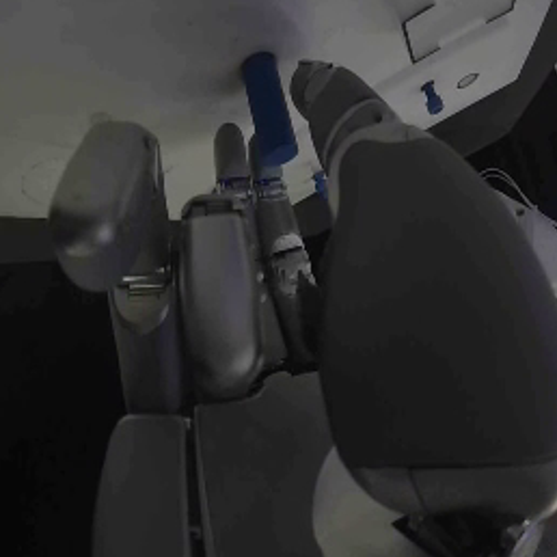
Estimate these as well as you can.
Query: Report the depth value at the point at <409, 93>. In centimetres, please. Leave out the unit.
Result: 19.2
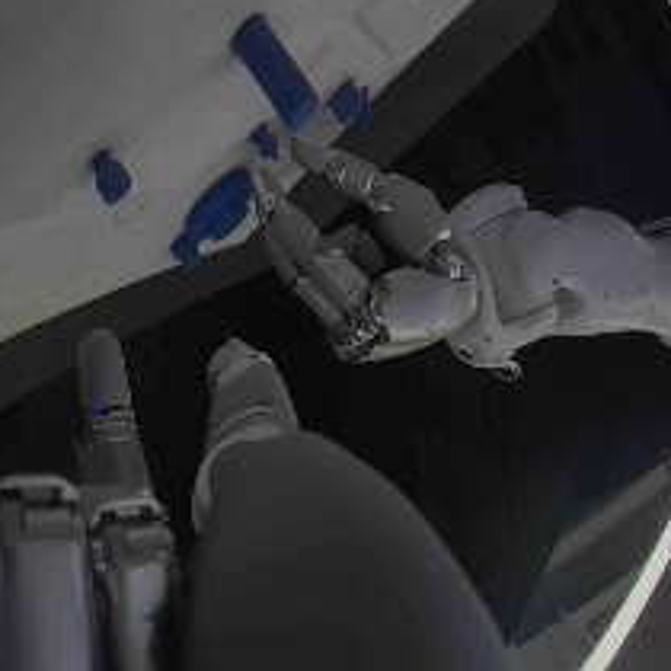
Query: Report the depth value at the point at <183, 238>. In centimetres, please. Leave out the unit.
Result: 31.5
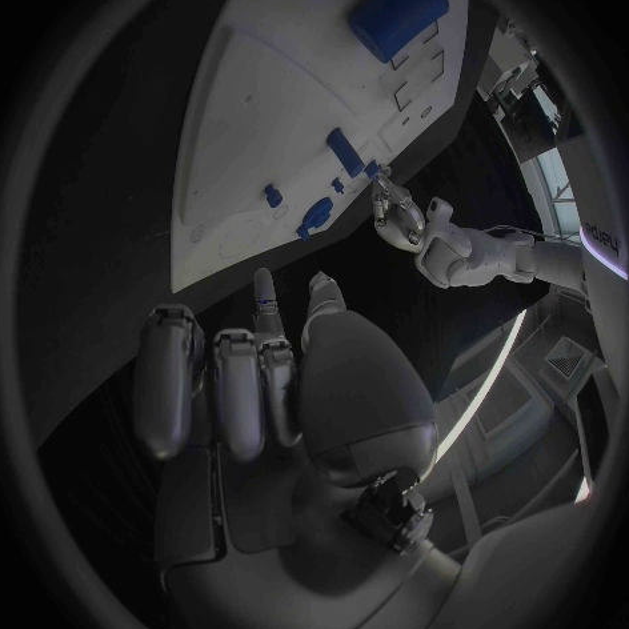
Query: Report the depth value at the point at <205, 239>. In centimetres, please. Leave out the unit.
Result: 15.3
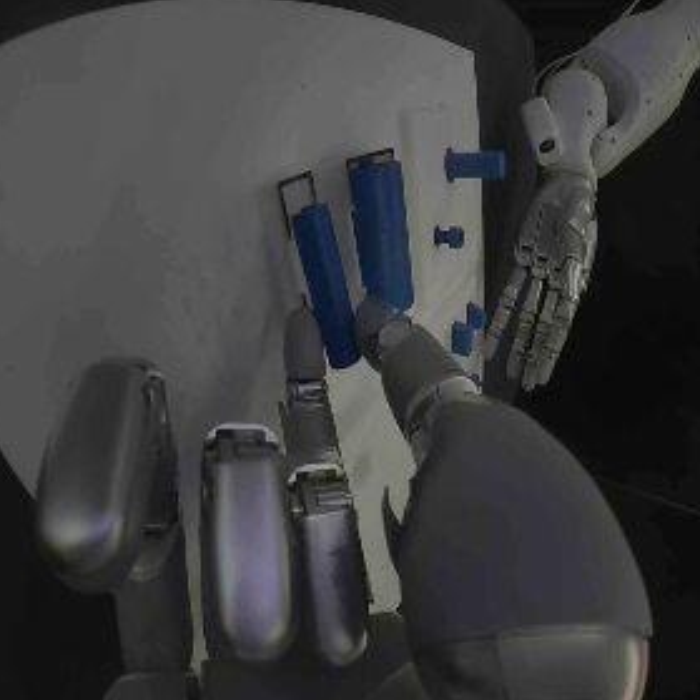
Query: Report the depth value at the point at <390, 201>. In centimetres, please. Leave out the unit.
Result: 15.4
